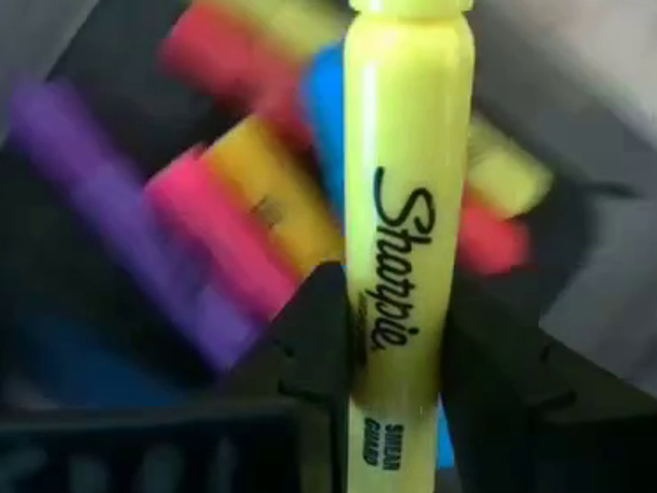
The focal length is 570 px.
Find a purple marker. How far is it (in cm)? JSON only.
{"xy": [55, 133], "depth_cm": 16.3}
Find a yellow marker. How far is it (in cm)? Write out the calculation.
Pixel: (248, 158)
Edges: (256, 217), (307, 176)
Apparent size = √((307 - 256)² + (217 - 176)²) = 65 px
True size ≈ 1.8 cm
Distance = focal length · true size / apparent size = 570 · 1.8 / 65 = 15.8 cm
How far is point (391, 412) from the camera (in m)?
0.084
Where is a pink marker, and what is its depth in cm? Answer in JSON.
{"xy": [186, 193], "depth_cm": 14.9}
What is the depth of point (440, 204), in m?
0.073
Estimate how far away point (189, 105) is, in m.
0.168
